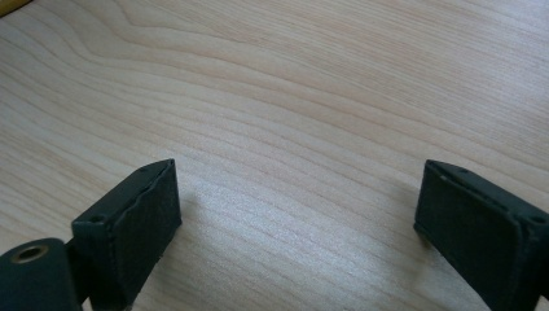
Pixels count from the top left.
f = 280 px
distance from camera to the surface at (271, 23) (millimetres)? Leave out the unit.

145

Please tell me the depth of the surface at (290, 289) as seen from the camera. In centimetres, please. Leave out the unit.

9.1

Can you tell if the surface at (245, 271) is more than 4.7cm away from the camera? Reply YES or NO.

YES

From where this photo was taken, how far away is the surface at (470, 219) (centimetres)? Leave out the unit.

6.6

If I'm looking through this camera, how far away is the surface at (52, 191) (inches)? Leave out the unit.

4.2

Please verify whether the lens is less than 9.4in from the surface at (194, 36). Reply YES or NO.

YES

